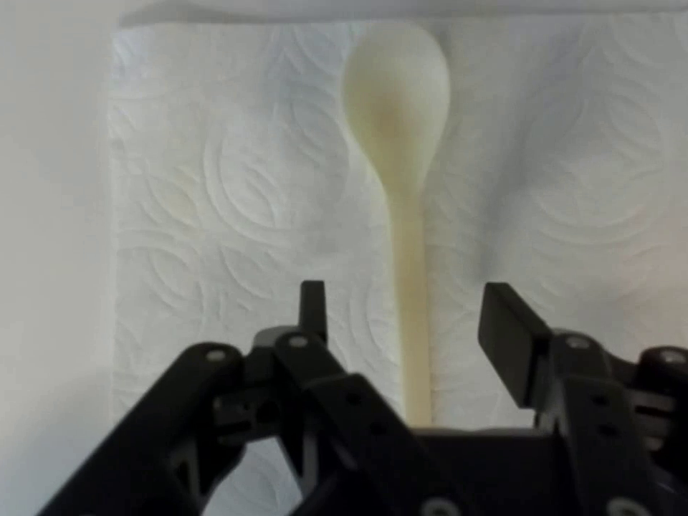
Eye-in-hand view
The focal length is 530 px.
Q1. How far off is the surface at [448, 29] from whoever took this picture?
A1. about 18.1 cm

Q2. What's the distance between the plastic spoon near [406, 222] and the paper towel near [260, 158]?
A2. about 5.6 cm

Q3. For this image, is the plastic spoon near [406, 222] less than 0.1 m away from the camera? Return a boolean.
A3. false

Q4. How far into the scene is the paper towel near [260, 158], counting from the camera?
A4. about 18.4 cm

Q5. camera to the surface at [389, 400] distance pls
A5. about 18.9 cm

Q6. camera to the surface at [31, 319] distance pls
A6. about 18.9 cm

